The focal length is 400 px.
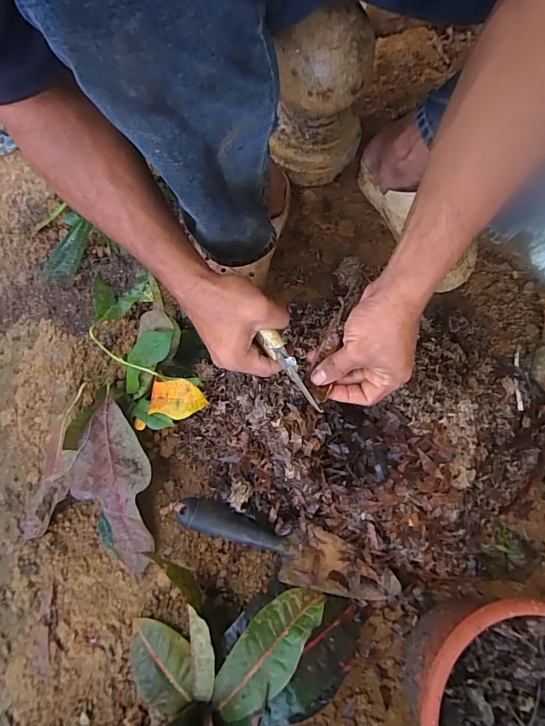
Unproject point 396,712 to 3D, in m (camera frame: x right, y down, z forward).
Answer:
(0.137, 0.385, 0.442)

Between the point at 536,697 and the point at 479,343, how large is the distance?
1.251 ft

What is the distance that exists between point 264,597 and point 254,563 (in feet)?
0.13

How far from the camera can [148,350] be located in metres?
0.47

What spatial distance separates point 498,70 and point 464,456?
36.8cm

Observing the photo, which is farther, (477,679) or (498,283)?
(498,283)

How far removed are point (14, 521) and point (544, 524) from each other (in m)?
0.68

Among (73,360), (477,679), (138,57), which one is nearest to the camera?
(138,57)

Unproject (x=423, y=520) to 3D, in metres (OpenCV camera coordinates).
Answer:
(0.166, 0.172, 0.440)

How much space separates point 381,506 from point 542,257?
35.7 cm

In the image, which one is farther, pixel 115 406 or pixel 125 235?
pixel 115 406

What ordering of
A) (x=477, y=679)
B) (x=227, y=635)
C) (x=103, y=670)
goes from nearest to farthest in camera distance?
(x=477, y=679) < (x=227, y=635) < (x=103, y=670)

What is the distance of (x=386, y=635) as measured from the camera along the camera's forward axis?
460mm

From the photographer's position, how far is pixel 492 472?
19.36 inches

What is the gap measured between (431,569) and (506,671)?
116 millimetres

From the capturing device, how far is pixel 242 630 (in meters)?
0.42

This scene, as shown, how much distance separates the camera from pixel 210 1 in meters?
0.21

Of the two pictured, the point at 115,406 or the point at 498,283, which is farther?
the point at 498,283

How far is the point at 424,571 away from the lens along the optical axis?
471 mm

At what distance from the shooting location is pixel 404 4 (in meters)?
0.40

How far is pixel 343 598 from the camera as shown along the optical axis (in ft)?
1.48

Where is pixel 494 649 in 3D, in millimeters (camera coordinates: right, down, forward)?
(198, 256, 359)

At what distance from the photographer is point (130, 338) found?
0.55 m
